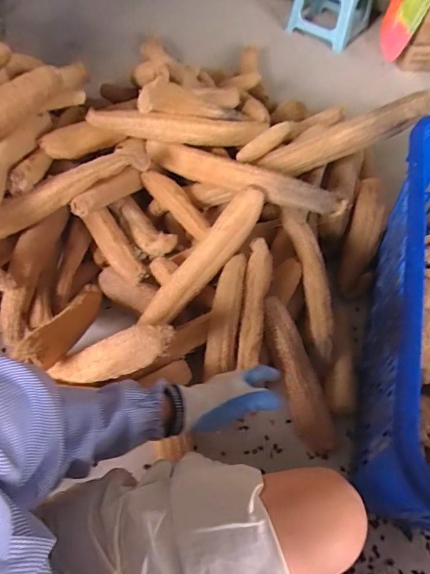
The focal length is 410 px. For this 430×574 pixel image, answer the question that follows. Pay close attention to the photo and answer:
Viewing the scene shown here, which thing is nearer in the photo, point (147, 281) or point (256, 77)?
point (147, 281)

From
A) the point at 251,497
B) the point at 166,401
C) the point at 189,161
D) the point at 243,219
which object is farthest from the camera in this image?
the point at 189,161

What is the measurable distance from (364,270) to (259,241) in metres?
0.354

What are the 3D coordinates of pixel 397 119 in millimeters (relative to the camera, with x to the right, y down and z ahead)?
(401, -366, 900)

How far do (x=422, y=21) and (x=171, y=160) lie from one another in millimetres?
1252

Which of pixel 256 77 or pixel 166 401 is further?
pixel 256 77

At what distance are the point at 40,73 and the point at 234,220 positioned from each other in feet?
1.642

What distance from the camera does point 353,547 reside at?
37.4cm

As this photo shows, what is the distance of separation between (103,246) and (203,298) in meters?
0.268

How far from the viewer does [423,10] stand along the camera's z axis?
1527 mm

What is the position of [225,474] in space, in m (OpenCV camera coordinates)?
(0.010, 0.190, 0.416)

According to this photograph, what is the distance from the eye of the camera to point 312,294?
2.999 ft

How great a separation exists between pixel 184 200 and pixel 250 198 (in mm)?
205

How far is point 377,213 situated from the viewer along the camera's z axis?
41.39 inches

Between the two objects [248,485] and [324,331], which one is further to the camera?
[324,331]

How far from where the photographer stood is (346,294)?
1.086 m

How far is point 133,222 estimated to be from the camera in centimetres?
103.8

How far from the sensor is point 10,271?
35.30 inches

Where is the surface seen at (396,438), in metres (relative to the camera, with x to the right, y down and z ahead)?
(0.271, 0.227, 0.615)

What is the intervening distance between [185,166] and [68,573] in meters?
0.846

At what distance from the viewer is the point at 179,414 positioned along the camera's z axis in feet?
1.628

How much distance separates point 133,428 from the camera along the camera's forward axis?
1.540ft

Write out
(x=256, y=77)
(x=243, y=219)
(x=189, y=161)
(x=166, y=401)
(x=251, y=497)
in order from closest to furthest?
(x=251, y=497) → (x=166, y=401) → (x=243, y=219) → (x=189, y=161) → (x=256, y=77)
